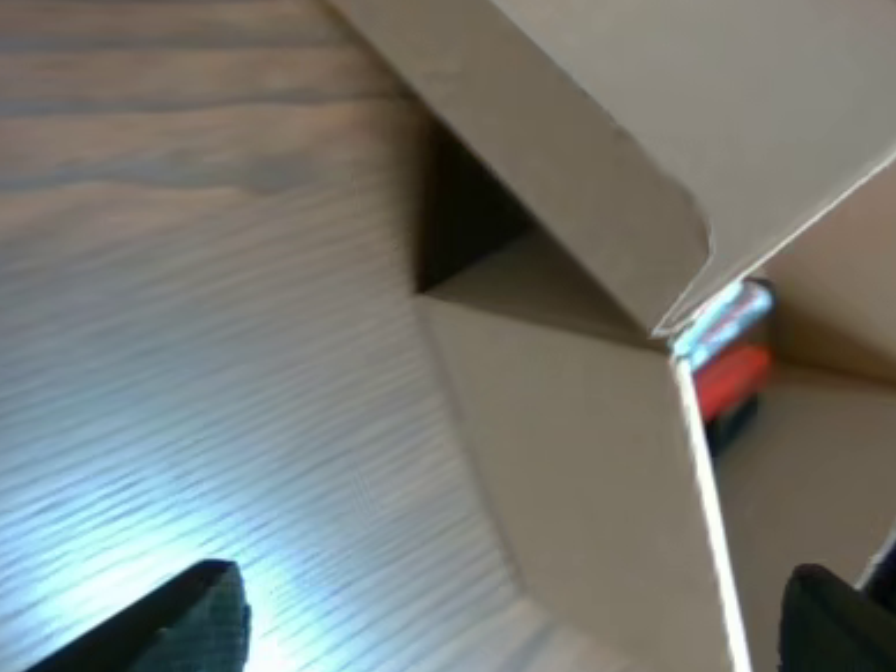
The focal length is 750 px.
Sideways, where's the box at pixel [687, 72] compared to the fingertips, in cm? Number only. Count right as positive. +5.2
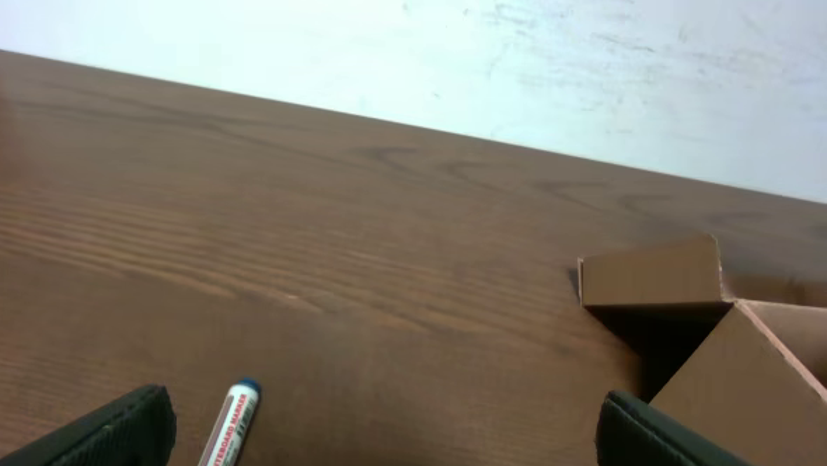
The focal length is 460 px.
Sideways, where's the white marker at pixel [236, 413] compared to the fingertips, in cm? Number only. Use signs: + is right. -7.4
